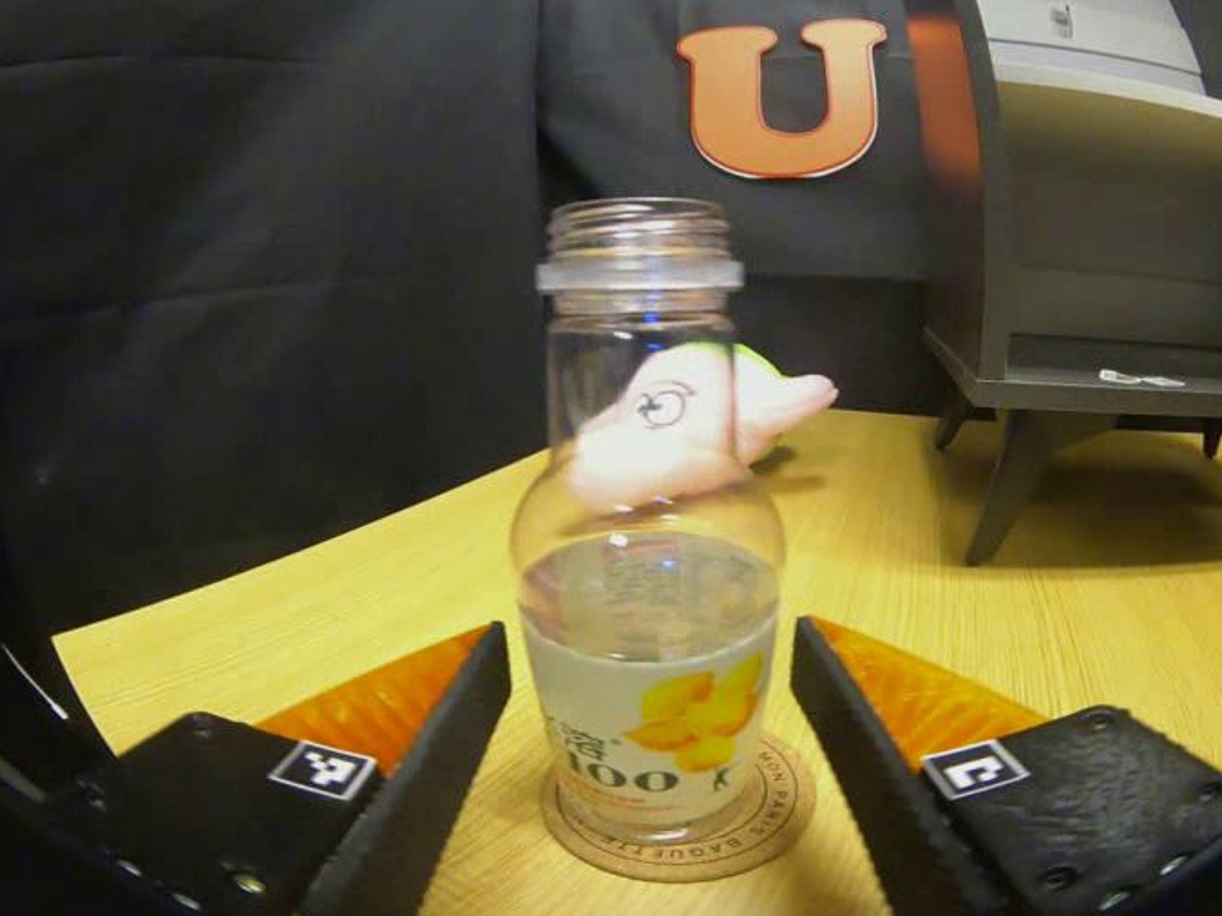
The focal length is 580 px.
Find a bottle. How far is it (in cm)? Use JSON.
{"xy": [643, 529], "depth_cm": 10.8}
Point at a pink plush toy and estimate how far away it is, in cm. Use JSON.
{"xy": [650, 448], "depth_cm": 11.1}
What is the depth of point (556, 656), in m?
0.11
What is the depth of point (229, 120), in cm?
47.5
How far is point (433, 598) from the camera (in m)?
0.31
